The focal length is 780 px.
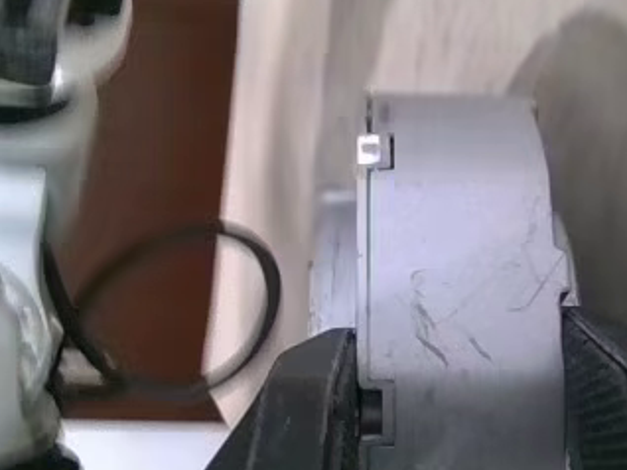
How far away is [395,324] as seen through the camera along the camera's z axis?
0.297 ft

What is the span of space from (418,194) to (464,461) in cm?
3.4

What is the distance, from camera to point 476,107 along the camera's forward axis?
0.112 metres

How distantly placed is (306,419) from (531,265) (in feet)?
0.119

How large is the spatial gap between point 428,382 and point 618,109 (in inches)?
2.81

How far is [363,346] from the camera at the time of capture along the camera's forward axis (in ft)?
0.295

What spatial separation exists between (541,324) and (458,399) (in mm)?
13

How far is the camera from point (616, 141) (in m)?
0.132

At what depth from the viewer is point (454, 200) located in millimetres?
99

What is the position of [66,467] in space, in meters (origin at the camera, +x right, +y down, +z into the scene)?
(-0.080, 0.075, 0.255)

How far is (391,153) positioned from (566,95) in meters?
0.060

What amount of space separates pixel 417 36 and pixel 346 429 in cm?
17.5

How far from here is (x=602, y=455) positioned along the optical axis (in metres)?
0.075

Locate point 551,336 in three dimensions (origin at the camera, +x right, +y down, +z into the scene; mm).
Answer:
(28, 12, 89)

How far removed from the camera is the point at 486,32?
18.6 centimetres

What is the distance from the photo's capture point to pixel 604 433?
0.247 feet

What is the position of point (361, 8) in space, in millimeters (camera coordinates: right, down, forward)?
(18, -83, 291)

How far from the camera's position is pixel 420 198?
0.326ft
